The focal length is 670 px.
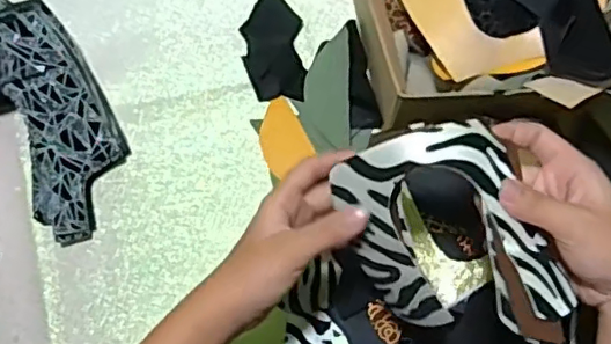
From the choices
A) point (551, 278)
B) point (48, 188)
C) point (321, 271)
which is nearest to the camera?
point (551, 278)

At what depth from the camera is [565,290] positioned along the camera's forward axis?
38.0 centimetres

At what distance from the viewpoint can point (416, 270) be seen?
0.41 metres

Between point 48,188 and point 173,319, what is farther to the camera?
point 48,188

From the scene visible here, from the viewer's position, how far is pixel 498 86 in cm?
49.4

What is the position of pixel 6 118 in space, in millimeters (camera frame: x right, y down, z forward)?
(-271, -48, 623)

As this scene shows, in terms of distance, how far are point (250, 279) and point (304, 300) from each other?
14.2cm

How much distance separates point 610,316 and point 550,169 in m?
0.09

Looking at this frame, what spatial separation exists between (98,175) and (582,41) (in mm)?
406

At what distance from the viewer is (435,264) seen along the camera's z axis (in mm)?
522

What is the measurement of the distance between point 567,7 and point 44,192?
17.40 inches

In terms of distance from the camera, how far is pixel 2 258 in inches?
22.87

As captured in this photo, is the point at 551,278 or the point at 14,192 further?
the point at 14,192

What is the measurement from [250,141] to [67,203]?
163 millimetres

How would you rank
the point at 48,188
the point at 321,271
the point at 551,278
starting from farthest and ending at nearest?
the point at 48,188 → the point at 321,271 → the point at 551,278

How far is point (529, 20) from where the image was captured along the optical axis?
50.6 centimetres

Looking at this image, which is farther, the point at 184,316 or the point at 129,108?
the point at 129,108

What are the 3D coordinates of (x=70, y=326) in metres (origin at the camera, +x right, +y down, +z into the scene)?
(-0.197, 0.130, 0.562)

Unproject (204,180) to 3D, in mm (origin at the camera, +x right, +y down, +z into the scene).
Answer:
(-89, 8, 596)

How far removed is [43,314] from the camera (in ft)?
1.85

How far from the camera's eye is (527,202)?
1.231ft

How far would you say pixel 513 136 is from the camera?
1.339 ft

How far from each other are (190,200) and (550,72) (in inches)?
12.42
